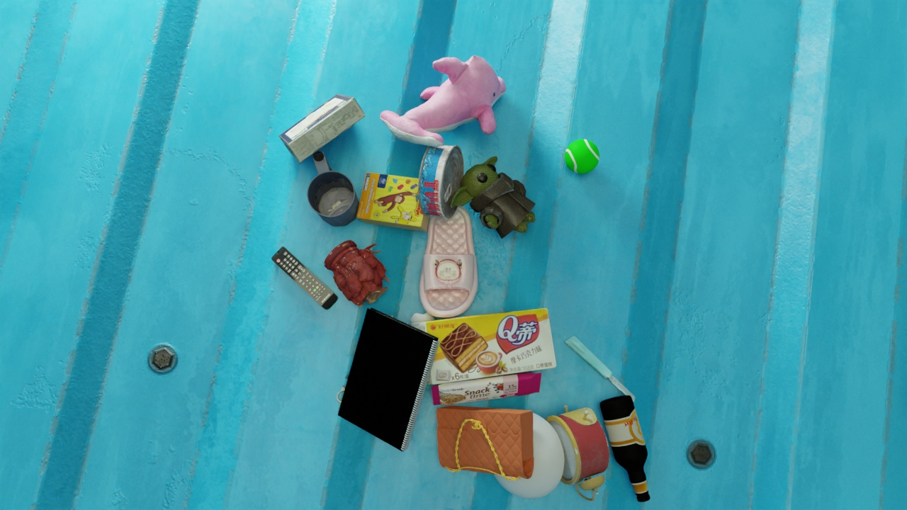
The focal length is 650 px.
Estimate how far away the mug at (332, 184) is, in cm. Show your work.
Opposite edges: (312, 156), (358, 203)
Physical size ~ 12.0 cm
Size in the image = sqrt((358 - 312)**2 + (203 - 156)**2) = 66 px
Depth = focal length * physical size / size in the image = 650 * 12.0 / 66 = 118.2 cm
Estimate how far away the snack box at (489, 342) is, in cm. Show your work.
Opposite edges: (434, 357), (553, 343)
Physical size ~ 21.3 cm
Size in the image = sqrt((553 - 434)**2 + (357 - 343)**2) = 120 px
Depth = focal length * physical size / size in the image = 650 * 21.3 / 120 = 115.4 cm
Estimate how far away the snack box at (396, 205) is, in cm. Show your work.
Opposite edges: (358, 205), (428, 216)
Physical size ~ 13.1 cm
Size in the image = sqrt((428 - 358)**2 + (216 - 205)**2) = 71 px
Depth = focal length * physical size / size in the image = 650 * 13.1 / 71 = 119.9 cm
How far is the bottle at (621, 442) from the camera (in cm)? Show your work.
Opposite edges: (614, 397), (643, 501)
Physical size ~ 19.4 cm
Size in the image = sqrt((643 - 614)**2 + (501 - 397)**2) = 108 px
Depth = focal length * physical size / size in the image = 650 * 19.4 / 108 = 116.8 cm
